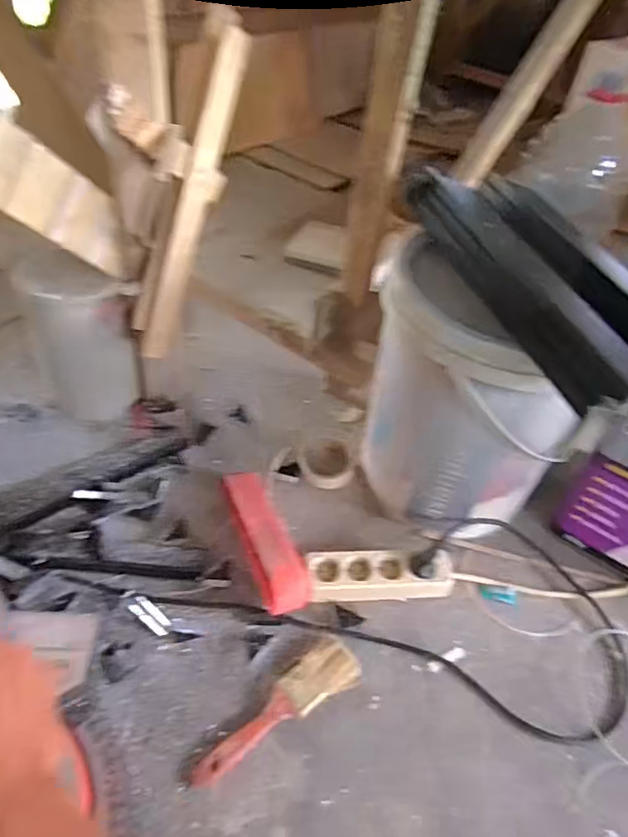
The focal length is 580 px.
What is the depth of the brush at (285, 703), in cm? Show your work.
Opposite edges: (194, 786), (340, 640)
Actual span across the line of sight ≈ 24.2 cm
Apparent span = √((340 − 194)² + (786 − 640)²) = 206 px
Distance from the camera = focal length × actual span ÷ apparent span = 580 × 24.2 ÷ 206 = 68.1 cm
